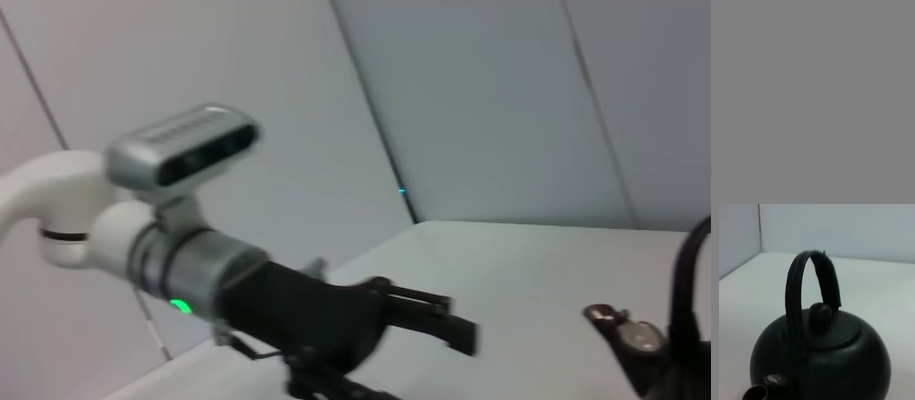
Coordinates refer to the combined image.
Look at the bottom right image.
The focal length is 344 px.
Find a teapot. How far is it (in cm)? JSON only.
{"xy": [829, 371], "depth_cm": 28.4}
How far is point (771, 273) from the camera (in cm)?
70.0
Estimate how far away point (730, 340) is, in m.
0.473
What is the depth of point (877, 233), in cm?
73.6
